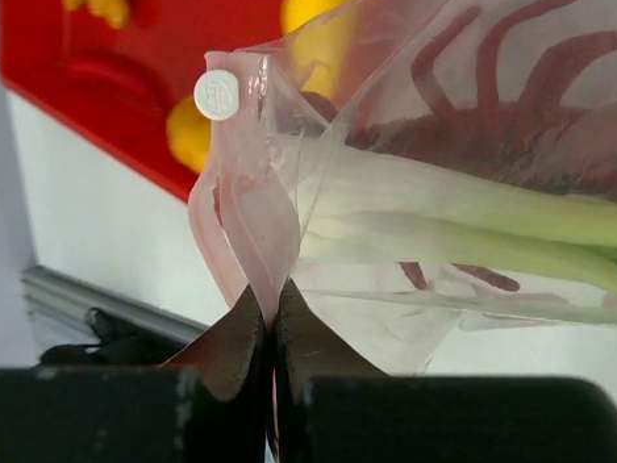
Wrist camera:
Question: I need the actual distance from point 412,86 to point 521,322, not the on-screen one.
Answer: 17.4 cm.

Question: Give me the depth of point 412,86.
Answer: 31.6 cm.

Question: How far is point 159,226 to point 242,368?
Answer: 52.2 cm.

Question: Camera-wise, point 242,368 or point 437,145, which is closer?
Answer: Point 242,368.

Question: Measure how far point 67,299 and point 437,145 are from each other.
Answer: 62.8 cm.

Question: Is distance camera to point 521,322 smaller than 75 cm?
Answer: Yes.

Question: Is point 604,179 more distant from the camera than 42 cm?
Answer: No.

